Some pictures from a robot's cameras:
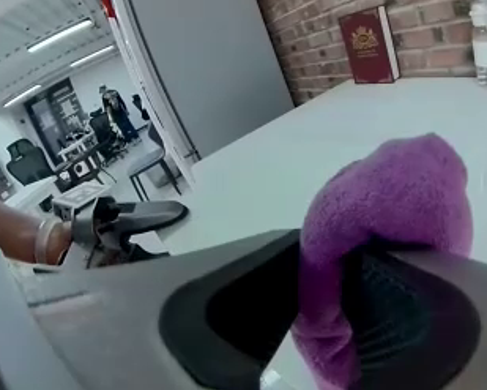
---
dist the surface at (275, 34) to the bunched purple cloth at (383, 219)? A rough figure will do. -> It comes to 115 centimeters.
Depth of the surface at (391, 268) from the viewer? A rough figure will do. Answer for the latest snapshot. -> It's roughly 7 centimeters from the lens.
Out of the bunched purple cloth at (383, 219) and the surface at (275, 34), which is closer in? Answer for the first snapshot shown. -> Closer: the bunched purple cloth at (383, 219)
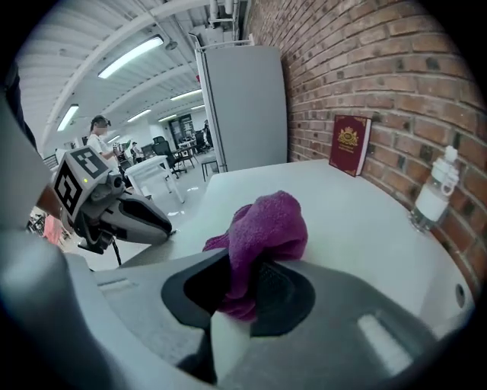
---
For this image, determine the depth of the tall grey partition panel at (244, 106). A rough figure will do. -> Around 66 centimeters.
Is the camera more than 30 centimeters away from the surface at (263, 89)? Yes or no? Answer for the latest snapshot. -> Yes.
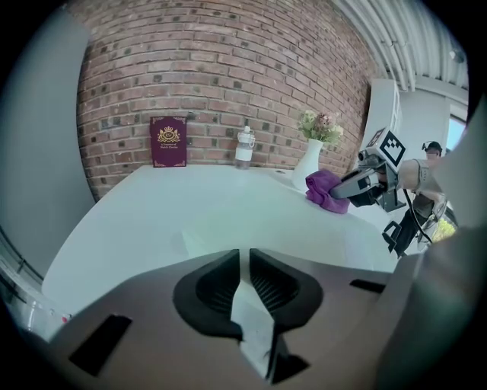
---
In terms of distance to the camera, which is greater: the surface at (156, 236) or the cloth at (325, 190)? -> It's the cloth at (325, 190).
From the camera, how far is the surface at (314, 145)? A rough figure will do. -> About 37 centimeters from the camera.
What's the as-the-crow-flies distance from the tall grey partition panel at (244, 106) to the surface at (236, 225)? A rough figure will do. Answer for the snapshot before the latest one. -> Looks like 82 centimeters.
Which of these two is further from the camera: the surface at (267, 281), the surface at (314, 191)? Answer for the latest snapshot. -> I'd go with the surface at (314, 191).
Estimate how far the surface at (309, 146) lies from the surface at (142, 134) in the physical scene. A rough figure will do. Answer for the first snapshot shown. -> roughly 482 centimeters
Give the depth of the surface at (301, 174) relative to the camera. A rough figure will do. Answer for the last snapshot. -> Maybe 42 centimeters.
